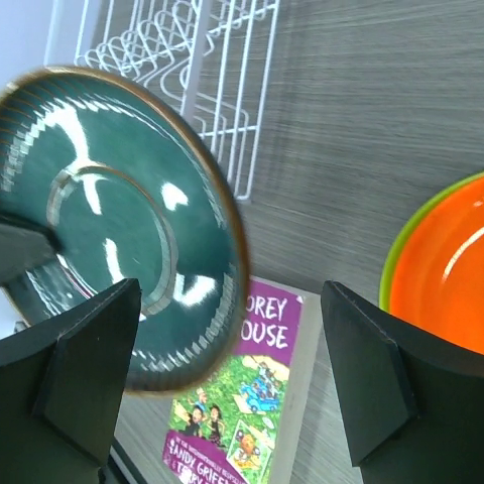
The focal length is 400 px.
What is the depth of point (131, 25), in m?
0.58
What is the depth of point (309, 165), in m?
0.33
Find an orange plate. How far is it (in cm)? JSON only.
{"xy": [475, 279], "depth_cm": 22.5}
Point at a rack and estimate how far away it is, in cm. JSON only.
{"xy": [200, 52], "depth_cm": 44.8}
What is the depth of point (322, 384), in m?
0.30
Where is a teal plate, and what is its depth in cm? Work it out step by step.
Pixel: (84, 155)
Edge pixels: (57, 68), (171, 390)
Apparent size = √((171 - 57)² + (390 - 68)²) = 342 px
True size ≈ 12.9 cm
Distance = focal length · true size / apparent size = 400 · 12.9 / 342 = 15.1 cm
